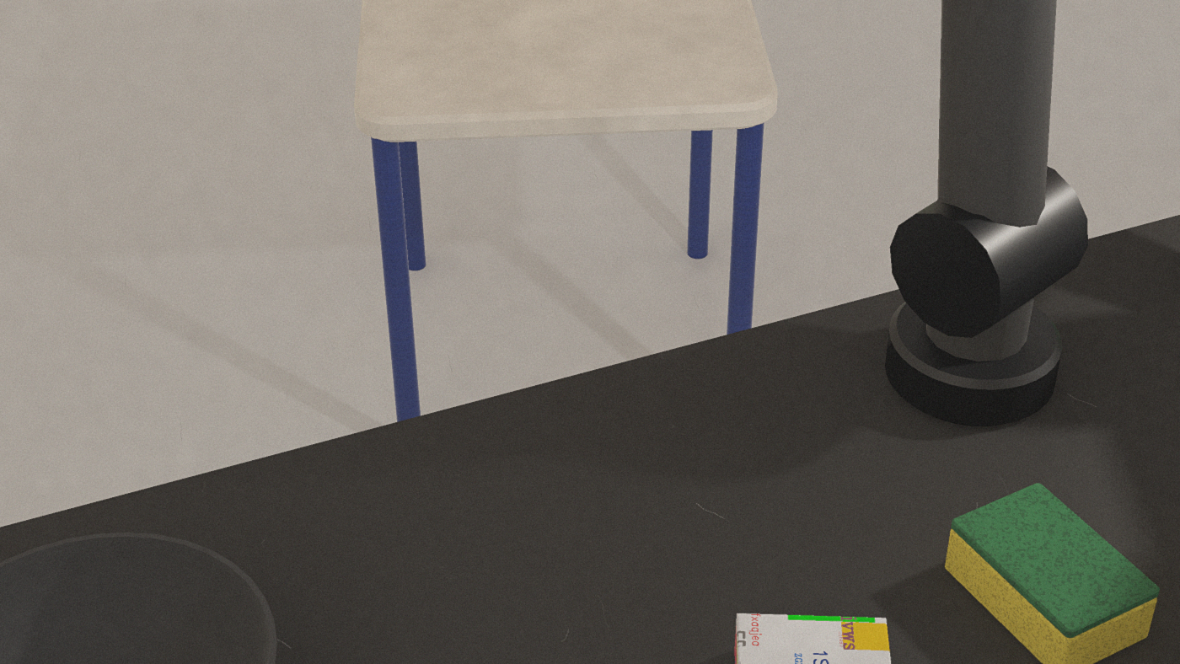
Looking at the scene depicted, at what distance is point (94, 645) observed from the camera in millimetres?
908

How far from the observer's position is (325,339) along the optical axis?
7.533 feet

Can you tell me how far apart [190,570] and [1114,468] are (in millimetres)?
516

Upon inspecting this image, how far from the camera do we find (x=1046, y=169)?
1.00m

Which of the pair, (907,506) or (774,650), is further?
(907,506)

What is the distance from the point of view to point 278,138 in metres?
2.69

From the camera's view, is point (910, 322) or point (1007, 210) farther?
point (910, 322)

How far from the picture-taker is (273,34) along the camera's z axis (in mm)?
2946

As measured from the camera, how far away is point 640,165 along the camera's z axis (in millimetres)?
2621

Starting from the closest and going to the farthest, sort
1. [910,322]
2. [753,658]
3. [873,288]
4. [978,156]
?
[753,658]
[978,156]
[910,322]
[873,288]

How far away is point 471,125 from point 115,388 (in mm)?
660

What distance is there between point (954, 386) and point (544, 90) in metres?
0.92

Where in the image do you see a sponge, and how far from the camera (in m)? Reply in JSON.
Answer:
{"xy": [1050, 578], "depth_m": 0.910}

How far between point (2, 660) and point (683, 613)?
13.48 inches

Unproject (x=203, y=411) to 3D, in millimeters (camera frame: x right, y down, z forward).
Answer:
(-467, 96, 2183)

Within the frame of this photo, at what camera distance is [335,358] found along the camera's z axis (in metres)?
2.26

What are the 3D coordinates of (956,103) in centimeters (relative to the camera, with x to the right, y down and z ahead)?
(19.7, -12.3, 97.2)

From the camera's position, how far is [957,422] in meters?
1.06
